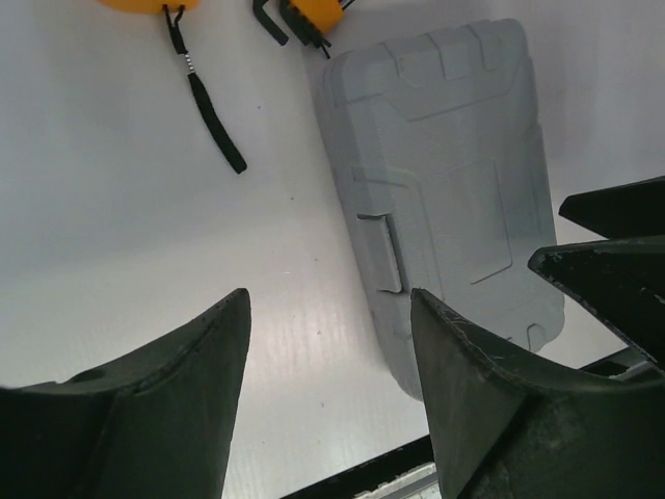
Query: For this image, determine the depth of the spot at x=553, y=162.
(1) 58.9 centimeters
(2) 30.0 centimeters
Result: 2
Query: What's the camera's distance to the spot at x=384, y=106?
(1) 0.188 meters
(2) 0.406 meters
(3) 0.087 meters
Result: 1
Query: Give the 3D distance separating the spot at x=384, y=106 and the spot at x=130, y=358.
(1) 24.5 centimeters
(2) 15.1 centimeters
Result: 2
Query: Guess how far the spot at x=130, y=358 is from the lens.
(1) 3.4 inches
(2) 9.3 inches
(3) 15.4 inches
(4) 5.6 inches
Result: 1
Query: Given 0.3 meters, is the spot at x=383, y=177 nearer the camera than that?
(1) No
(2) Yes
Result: 2
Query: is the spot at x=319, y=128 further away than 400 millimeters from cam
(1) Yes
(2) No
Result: 2
